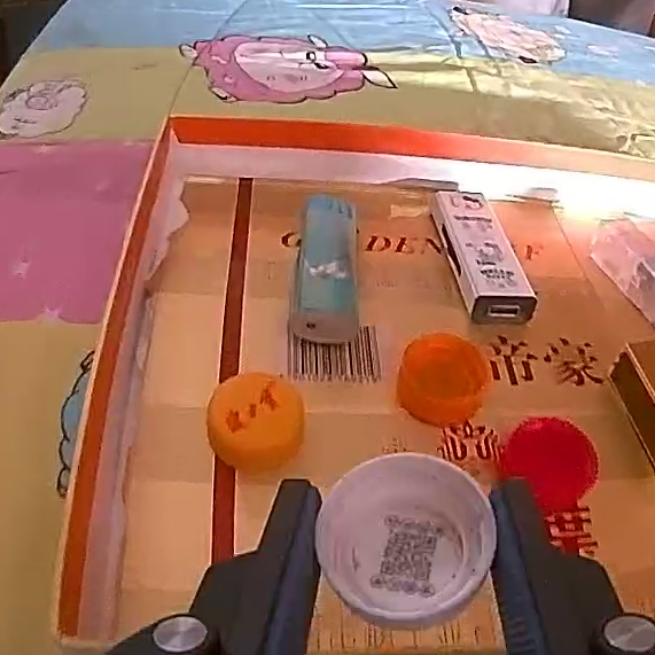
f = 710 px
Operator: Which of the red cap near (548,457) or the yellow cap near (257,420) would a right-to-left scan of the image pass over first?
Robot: the red cap
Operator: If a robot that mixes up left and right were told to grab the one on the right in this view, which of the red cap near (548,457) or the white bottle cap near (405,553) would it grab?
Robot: the white bottle cap
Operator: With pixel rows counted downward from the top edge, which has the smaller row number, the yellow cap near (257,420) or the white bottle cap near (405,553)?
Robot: the yellow cap
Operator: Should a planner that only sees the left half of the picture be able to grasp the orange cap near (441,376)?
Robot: no
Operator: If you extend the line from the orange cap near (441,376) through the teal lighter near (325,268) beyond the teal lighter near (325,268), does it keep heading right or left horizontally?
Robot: left
